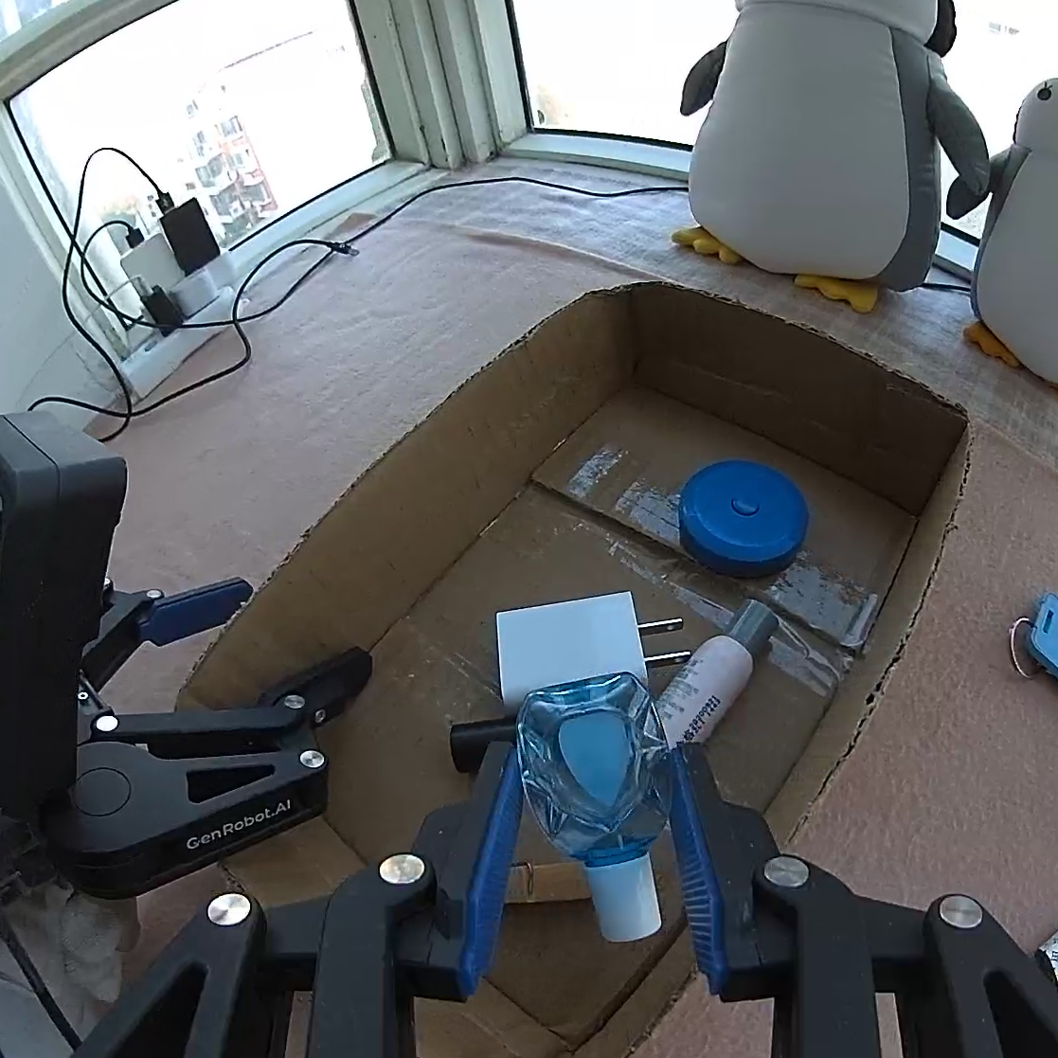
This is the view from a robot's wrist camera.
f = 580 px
For the blue round case, is its width over 1 inch?
Answer: yes
Which is nearest the camera out of the blue bottle and the white charger?
Answer: Looking at the blue bottle and the white charger, the camera sits closer to the blue bottle.
If I'm looking through this camera, how far away is the blue round case, in inches?
Answer: Measured from the camera, the blue round case is 8.2 inches away.
